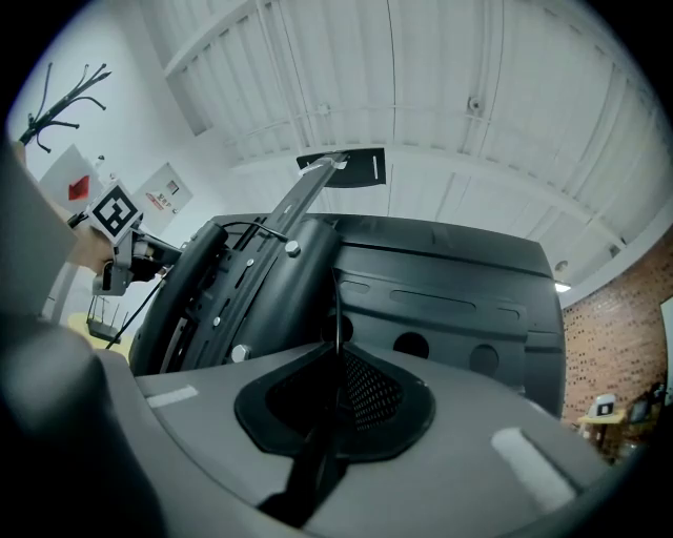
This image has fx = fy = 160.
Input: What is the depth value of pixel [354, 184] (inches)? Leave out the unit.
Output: 17
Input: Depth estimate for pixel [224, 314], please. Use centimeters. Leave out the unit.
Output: 17
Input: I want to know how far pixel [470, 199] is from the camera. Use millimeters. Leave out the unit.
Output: 1232
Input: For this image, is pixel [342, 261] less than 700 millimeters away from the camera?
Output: yes
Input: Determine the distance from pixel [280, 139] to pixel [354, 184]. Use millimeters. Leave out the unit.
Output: 1524
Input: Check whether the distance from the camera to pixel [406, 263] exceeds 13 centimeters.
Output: yes
